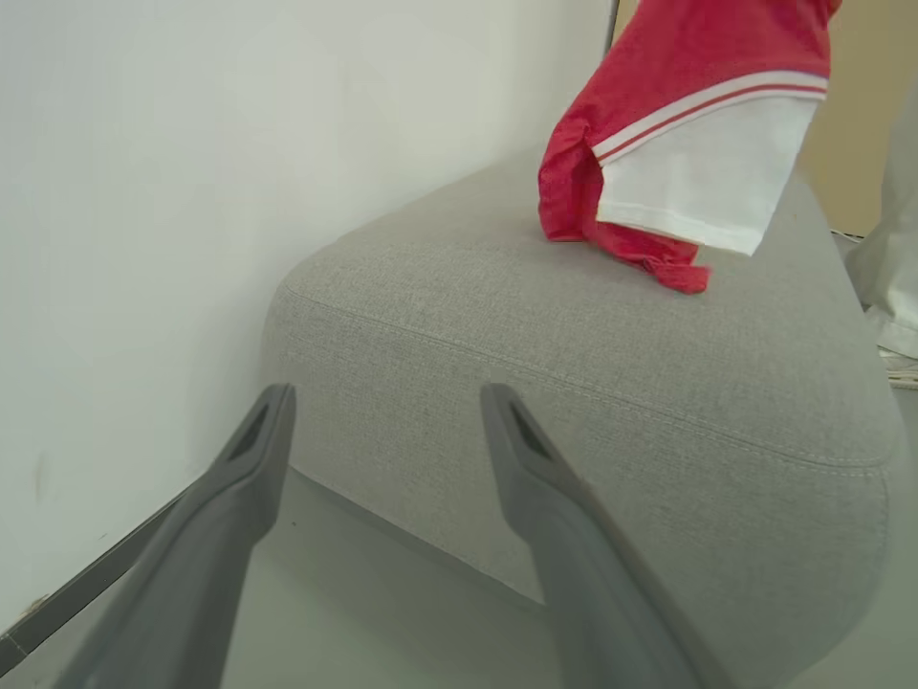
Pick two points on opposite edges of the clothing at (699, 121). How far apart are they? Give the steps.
Physical size ≈ 14.9 cm
Opposite edges: (593, 76), (792, 162)
Apparent size = sqrt((792 - 593)^2 + (162 - 76)^2) = 217 px
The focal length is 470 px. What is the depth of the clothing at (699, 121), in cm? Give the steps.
Depth = focal length * physical size / apparent size = 470 * 14.9 / 217 = 32.3 cm
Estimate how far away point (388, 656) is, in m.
0.464
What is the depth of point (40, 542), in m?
0.447
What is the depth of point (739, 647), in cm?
30.0
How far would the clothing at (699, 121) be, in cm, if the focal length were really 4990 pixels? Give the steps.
Depth = focal length * physical size / apparent size = 4990 * 14.9 / 217 = 342.6 cm
